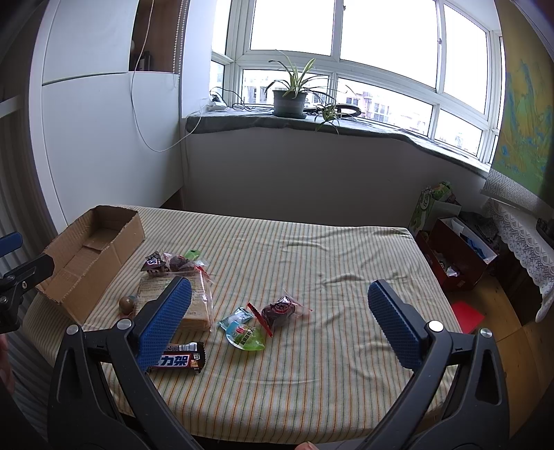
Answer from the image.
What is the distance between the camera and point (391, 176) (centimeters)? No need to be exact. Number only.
79
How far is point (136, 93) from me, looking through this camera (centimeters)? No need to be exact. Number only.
46
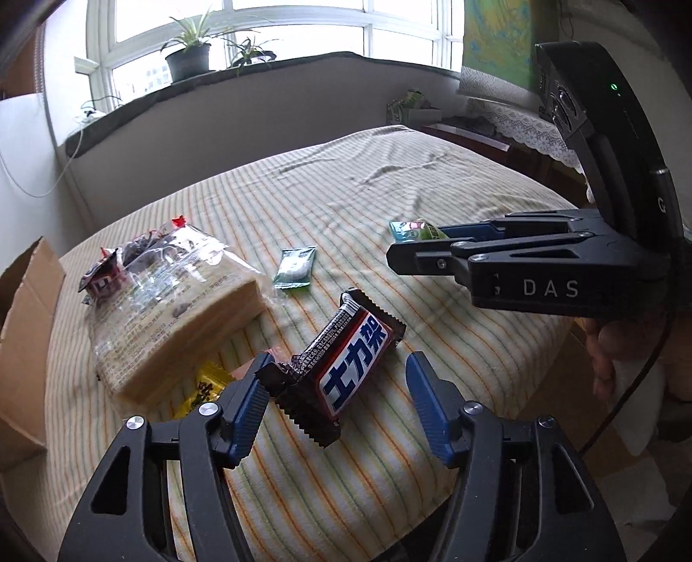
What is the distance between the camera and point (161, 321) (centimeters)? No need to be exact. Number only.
11
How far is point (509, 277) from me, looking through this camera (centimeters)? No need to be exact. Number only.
7
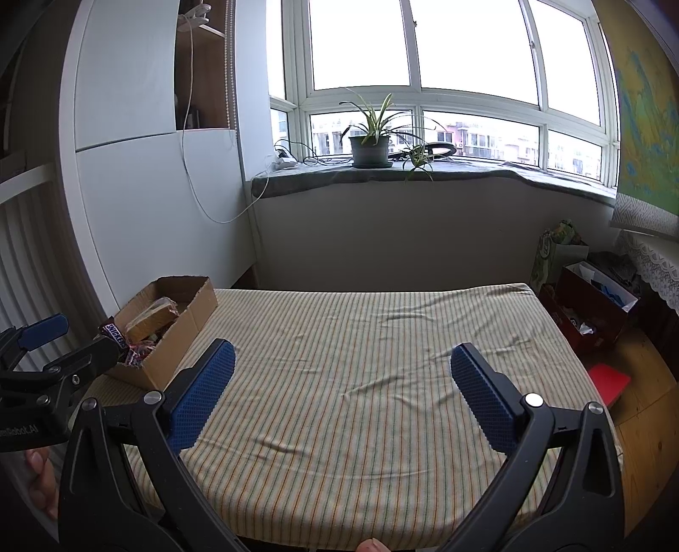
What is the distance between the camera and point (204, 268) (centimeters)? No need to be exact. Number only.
68
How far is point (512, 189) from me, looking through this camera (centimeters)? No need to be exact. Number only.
71
